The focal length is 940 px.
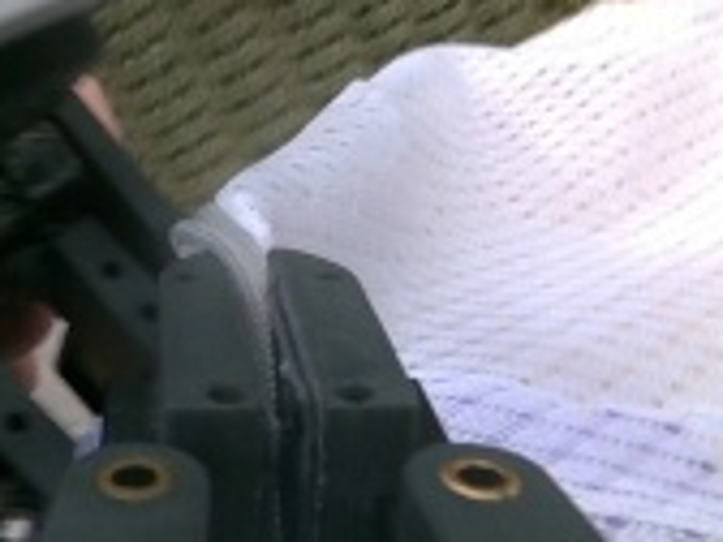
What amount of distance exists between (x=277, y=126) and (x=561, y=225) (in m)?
0.105

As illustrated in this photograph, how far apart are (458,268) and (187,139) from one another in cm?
10.7

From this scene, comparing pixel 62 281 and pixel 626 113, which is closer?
pixel 62 281

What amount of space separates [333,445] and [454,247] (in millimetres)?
203

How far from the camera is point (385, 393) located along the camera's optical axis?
0.264 ft

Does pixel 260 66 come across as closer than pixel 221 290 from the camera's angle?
No

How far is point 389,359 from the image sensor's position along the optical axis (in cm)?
8.7

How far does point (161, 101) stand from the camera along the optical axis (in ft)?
1.011

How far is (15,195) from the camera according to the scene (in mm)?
151

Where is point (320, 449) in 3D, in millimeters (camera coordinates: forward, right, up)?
(78, -4, -15)

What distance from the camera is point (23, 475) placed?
139mm

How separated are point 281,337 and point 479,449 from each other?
0.077 feet

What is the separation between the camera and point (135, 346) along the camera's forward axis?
0.522ft

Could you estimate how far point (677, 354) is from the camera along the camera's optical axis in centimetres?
24.7

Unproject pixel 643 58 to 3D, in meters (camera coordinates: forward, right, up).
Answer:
(0.328, 0.089, 0.069)

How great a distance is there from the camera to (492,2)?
1.158 feet

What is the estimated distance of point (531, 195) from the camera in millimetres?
294

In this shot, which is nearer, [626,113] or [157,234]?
[157,234]

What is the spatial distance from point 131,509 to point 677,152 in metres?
0.266

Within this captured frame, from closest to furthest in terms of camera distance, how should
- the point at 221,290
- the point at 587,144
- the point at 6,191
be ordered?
the point at 221,290 → the point at 6,191 → the point at 587,144

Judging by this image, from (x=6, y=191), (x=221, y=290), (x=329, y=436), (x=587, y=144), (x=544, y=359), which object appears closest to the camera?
(x=329, y=436)

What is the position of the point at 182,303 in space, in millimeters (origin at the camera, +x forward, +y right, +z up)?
(95, -18, -3)
